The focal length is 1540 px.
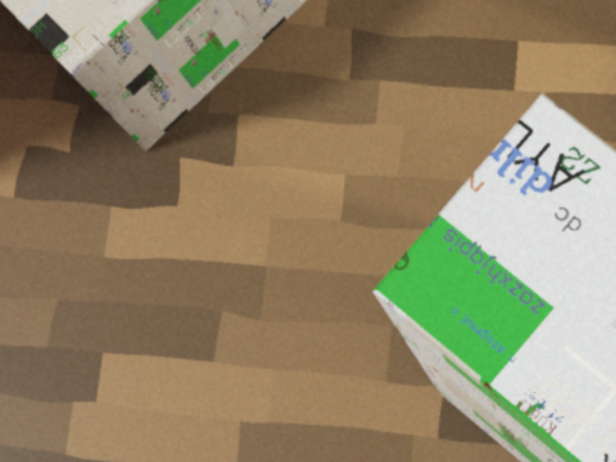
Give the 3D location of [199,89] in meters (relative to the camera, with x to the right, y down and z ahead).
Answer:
(-0.040, -0.052, 0.575)

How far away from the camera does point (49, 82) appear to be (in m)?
0.595

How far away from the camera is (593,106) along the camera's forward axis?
55.8 cm

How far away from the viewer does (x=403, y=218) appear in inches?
22.05

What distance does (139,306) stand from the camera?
569 millimetres

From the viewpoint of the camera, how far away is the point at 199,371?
56.0cm

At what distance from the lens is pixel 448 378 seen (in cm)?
43.3

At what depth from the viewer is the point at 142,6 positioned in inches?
19.61

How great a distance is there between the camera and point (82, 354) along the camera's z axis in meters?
0.569

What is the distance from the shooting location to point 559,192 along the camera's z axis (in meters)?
0.358
